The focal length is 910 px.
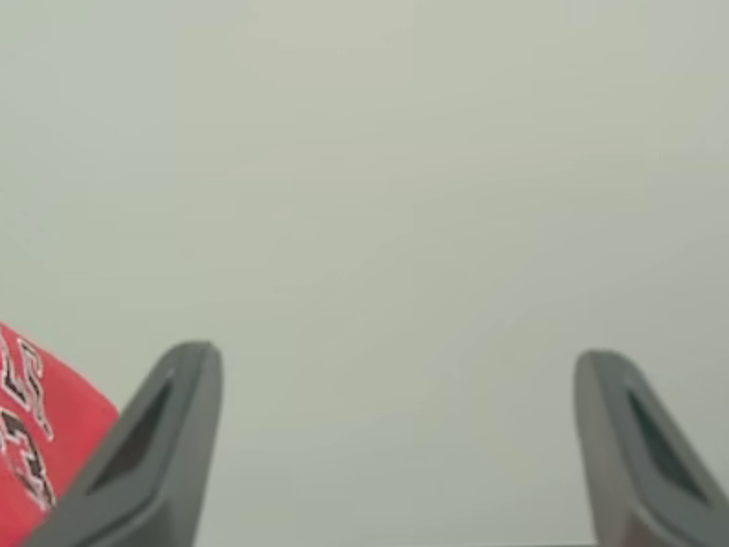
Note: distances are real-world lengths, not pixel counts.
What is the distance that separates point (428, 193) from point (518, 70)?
97 mm

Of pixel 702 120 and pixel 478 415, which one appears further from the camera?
pixel 478 415

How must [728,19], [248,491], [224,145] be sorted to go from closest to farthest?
1. [728,19]
2. [224,145]
3. [248,491]

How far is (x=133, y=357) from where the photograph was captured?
663 millimetres

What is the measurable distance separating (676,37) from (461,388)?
0.277 meters

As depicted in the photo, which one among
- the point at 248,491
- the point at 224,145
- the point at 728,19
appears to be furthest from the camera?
the point at 248,491

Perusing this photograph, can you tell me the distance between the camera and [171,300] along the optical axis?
2.103 feet

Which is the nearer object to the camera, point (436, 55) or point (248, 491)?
point (436, 55)

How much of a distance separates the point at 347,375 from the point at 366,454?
2.75 inches

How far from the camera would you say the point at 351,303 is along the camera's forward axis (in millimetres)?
628

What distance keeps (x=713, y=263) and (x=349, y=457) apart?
0.984ft

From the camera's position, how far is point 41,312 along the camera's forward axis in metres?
0.656

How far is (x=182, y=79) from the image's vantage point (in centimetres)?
58.1

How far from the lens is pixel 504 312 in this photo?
2.034 feet

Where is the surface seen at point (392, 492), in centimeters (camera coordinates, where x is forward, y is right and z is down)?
(68.8, 2.0, 17.1)

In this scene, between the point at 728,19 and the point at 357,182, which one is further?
the point at 357,182

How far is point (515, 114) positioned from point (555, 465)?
0.268m

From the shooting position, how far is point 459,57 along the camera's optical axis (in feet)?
1.828

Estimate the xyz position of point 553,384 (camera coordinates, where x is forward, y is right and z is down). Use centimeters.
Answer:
(63.9, 13.6, 8.0)

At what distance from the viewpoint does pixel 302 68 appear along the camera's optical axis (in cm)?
57.0

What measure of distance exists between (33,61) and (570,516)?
50.1 centimetres

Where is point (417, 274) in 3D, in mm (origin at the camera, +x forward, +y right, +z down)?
(615, 36, 1)

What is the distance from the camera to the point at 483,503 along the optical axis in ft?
2.245
